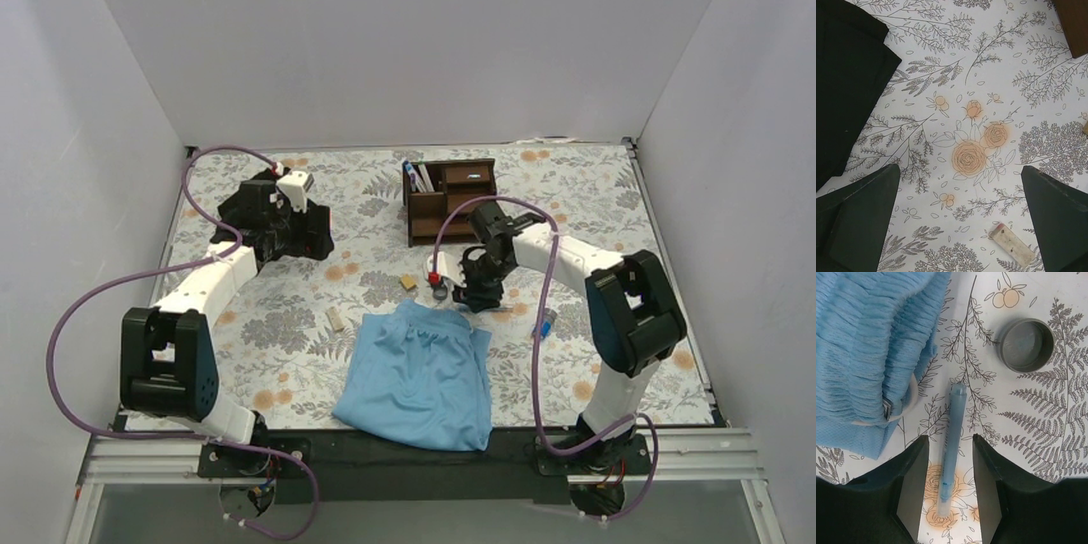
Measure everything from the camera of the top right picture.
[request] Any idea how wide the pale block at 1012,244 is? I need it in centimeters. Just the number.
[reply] 2.0
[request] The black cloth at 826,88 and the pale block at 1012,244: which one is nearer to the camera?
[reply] black cloth
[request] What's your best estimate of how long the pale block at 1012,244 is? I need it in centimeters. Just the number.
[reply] 5.7
